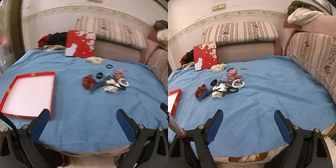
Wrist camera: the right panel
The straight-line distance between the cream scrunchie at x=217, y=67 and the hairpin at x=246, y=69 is 0.220 m.
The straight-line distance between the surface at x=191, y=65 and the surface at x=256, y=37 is 0.742 m.
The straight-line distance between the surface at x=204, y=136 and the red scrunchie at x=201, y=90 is 0.366 m.
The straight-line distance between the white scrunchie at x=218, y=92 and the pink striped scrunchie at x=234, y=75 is 0.140 m.
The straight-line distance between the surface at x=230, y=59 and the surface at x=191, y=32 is 0.787 m.
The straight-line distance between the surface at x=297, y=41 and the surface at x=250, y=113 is 0.720 m.
